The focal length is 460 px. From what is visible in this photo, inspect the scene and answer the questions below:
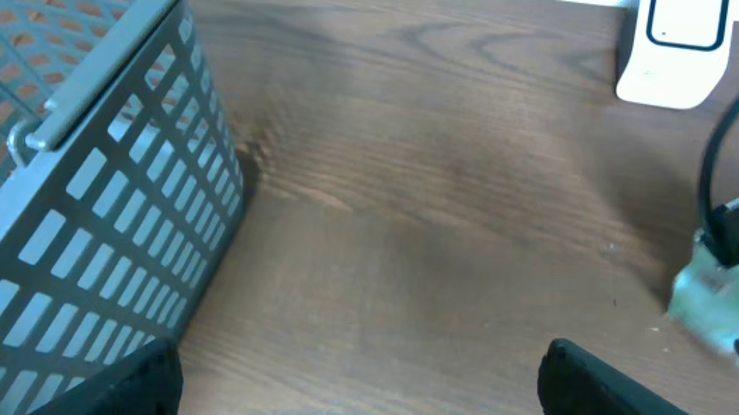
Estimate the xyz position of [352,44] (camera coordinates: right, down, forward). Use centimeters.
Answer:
(-2.2, -20.7, 57.6)

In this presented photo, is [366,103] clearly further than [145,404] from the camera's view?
Yes

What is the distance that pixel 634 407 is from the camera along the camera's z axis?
67mm

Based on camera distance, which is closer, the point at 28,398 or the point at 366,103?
the point at 28,398

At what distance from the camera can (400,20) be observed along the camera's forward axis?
0.590 meters

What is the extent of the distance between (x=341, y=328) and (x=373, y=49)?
0.345m

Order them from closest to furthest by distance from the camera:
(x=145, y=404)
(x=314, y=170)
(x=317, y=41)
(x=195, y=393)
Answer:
1. (x=145, y=404)
2. (x=195, y=393)
3. (x=314, y=170)
4. (x=317, y=41)

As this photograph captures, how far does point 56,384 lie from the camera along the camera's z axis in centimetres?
24.8

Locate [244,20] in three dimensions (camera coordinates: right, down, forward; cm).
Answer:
(-16.9, -25.2, 60.6)

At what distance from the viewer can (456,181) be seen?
48.1cm

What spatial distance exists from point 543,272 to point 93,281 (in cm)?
36.8

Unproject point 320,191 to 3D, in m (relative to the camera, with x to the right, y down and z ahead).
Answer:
(-0.052, -0.017, 0.483)

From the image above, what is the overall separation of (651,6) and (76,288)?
565 mm

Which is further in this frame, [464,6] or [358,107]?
[464,6]

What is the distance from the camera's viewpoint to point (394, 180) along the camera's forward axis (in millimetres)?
485

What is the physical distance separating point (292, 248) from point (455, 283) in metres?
0.162

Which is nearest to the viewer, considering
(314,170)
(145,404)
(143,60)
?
(145,404)

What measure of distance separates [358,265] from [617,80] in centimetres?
36.2

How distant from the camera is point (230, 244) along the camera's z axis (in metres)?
0.461

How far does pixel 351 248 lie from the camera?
453 millimetres

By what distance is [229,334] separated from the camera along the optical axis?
421 mm

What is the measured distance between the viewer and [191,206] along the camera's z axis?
0.337 meters

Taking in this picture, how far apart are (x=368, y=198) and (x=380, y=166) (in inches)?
1.62
